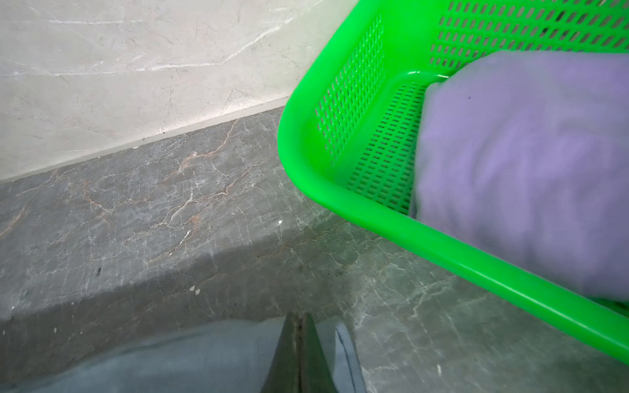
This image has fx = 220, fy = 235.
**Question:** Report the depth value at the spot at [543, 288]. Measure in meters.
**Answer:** The depth is 0.094 m.

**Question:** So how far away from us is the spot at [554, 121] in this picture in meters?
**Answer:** Roughly 0.177 m.

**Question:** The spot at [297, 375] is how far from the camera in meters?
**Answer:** Somewhere near 0.063 m.

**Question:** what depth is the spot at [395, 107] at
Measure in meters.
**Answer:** About 0.263 m.

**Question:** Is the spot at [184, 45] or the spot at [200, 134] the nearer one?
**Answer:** The spot at [184, 45], I think.

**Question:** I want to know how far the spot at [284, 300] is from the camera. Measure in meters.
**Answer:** It's 0.206 m away.

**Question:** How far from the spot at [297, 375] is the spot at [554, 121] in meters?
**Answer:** About 0.255 m, straight-line.

